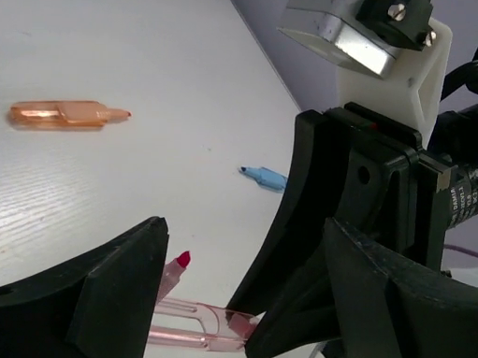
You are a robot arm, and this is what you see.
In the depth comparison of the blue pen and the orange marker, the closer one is the orange marker.
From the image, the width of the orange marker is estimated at 28mm.
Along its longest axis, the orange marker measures 116mm.
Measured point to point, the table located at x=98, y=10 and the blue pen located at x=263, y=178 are 294mm apart.
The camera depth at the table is 443mm.
